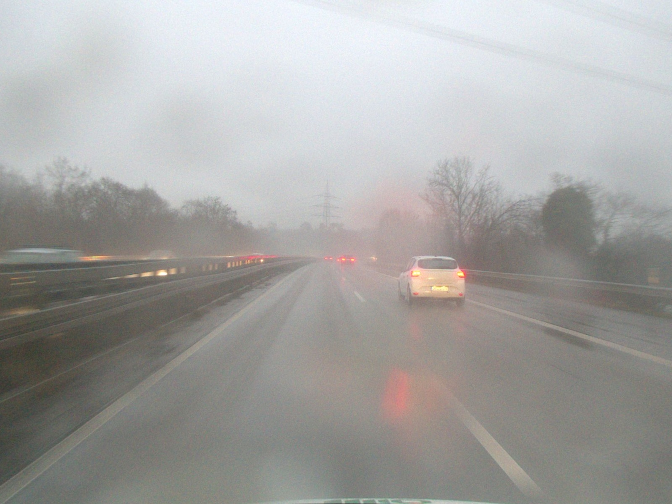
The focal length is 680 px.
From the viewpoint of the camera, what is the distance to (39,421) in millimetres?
6194

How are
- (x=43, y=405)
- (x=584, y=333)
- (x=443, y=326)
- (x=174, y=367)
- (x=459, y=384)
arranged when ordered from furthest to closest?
1. (x=443, y=326)
2. (x=584, y=333)
3. (x=174, y=367)
4. (x=459, y=384)
5. (x=43, y=405)

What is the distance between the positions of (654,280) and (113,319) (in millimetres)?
15120

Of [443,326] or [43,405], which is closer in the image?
[43,405]

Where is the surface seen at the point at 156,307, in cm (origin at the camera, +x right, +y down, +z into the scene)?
(-398, 117, 1512)

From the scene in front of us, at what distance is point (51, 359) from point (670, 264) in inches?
691

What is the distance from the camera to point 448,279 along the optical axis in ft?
63.4

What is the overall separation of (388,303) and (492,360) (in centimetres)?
949

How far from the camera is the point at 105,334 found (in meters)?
10.5

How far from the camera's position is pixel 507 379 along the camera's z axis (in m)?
8.44

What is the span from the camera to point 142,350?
416 inches

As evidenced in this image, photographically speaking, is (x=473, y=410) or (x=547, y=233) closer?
(x=473, y=410)

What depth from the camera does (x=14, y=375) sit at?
23.9ft

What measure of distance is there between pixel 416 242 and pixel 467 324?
8.67 ft

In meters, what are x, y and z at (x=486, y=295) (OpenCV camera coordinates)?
(4.28, 1.16, 19.22)

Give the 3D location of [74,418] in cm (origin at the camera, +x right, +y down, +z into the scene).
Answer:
(-244, 148, 636)

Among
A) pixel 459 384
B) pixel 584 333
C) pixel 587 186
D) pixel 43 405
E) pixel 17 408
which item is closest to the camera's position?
pixel 17 408

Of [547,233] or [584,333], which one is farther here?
[547,233]

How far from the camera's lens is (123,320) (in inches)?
484

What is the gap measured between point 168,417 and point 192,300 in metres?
11.5

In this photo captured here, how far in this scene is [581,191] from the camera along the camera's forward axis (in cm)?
3611

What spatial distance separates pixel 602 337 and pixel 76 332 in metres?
9.34

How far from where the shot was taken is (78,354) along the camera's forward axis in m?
8.72
